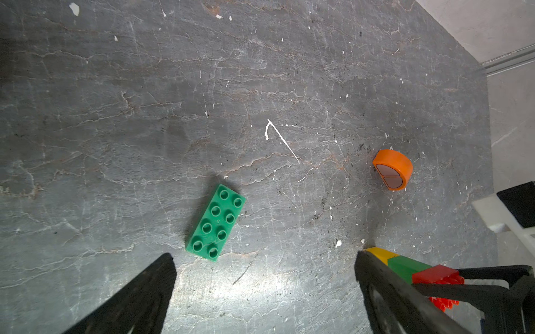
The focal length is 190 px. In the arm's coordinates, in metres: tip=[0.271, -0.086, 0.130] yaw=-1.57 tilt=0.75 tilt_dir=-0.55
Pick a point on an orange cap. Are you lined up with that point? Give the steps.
Orange cap: pixel (393, 170)
Spot straight below the gripper: (223, 229)
Offset right in the picture ~ 0.268 m
Offset up in the picture ~ 0.065 m
Picture right, in the arm's axes = (cos(yaw), sin(yaw)) = (cos(-1.57), sin(-1.57)) = (0.001, -1.000)
Picture up, in the arm's axes = (-sin(yaw), cos(yaw)) = (1.000, 0.001)
Move = offset right * picture right + offset up * picture up = 0.268 * (0.001, -1.000) + 0.065 * (1.000, 0.001) = (0.065, -0.268) m
Goal = tip + move = (0.271, -0.086) + (0.065, -0.268) = (0.336, -0.354) m
Distance to move = sqrt(0.065**2 + (-0.268)**2) = 0.276 m
Lined up (within 0.02 m)? 0.276 >= 0.02, so no
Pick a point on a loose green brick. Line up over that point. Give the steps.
Loose green brick: pixel (215, 221)
Spot straight below the gripper: (223, 229)
Offset right in the picture ~ -0.008 m
Offset up in the picture ~ 0.007 m
Picture right, in the arm's axes = (cos(yaw), sin(yaw)) = (cos(-1.57), sin(-1.57)) = (0.001, -1.000)
Picture up, in the arm's axes = (-sin(yaw), cos(yaw)) = (1.000, 0.001)
Move = offset right * picture right + offset up * picture up = -0.008 * (0.001, -1.000) + 0.007 * (1.000, 0.001) = (0.007, 0.008) m
Goal = tip + move = (0.271, -0.086) + (0.007, 0.008) = (0.278, -0.078) m
Distance to move = sqrt(0.007**2 + 0.008**2) = 0.011 m
Lined up to begin with (within 0.02 m)? 0.011 < 0.02, so yes
